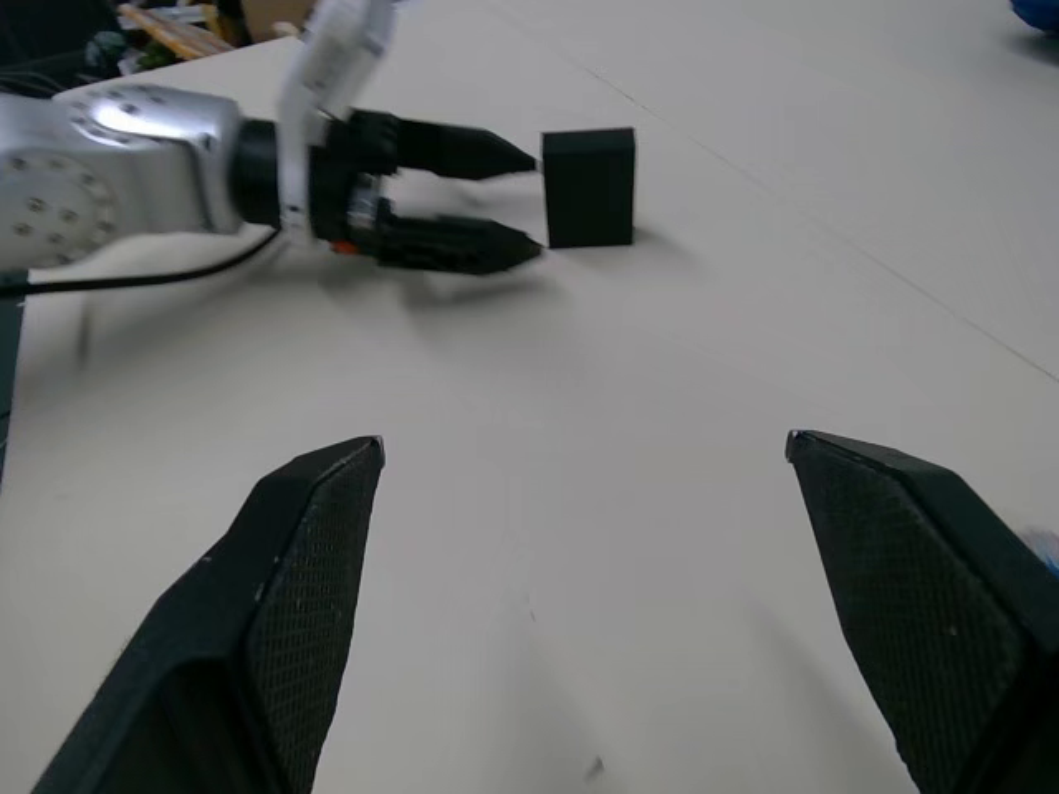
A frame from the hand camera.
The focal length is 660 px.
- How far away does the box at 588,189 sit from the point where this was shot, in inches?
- 12.3 inches from the camera.
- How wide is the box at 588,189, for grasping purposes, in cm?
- Approximately 4.2 centimeters.
